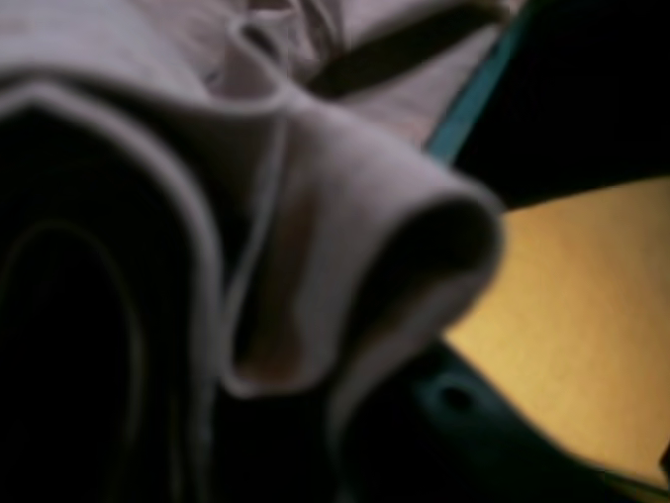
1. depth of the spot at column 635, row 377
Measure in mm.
1723 millimeters
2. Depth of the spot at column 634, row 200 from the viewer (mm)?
1893 millimeters
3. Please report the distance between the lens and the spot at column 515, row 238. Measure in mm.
1535 millimeters
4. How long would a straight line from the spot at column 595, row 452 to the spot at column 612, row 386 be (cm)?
19.6 centimeters
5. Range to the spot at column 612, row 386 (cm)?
165.1 centimeters
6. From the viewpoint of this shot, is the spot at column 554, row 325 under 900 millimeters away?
no
